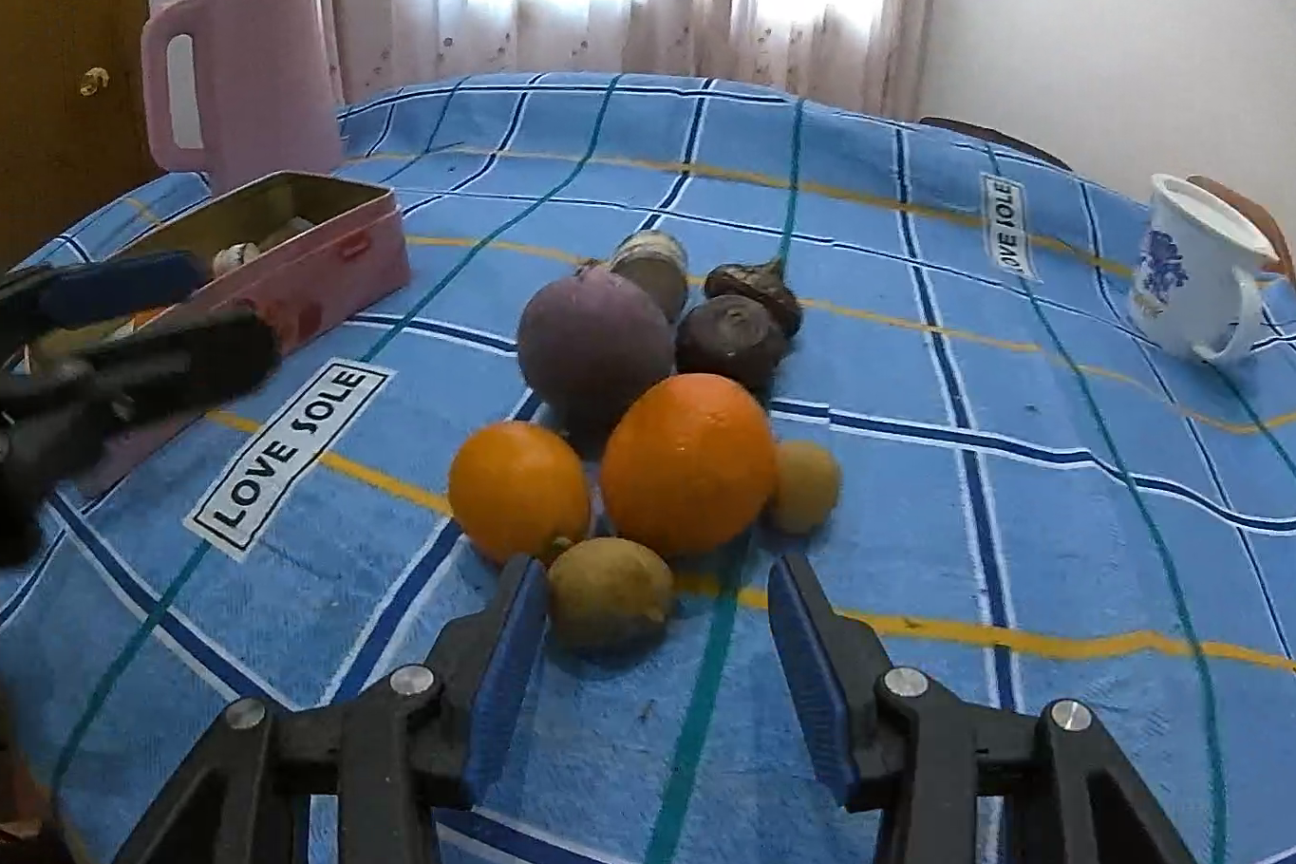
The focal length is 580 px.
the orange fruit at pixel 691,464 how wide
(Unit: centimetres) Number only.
4.5

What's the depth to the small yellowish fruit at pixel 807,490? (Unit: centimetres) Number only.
15.2

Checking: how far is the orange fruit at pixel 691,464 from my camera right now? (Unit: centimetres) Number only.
13.4

